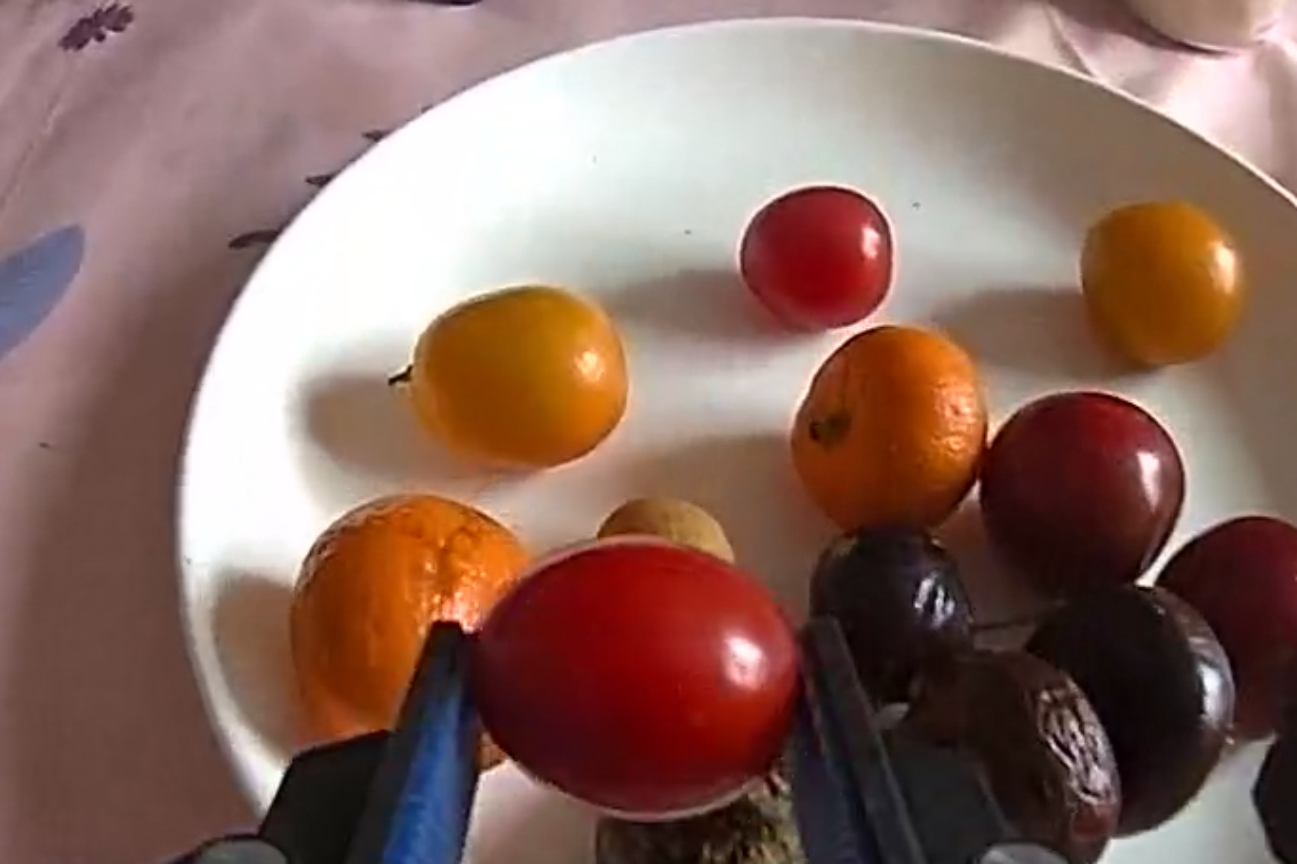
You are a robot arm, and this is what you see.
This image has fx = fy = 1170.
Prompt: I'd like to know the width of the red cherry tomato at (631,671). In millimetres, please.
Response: Close to 31 millimetres.

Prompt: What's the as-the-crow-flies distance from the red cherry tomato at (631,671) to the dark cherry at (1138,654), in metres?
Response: Looks like 0.098 metres.

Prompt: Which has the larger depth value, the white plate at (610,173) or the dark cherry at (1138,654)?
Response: the white plate

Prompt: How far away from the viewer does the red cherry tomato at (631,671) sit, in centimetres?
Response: That's 10.5 centimetres.

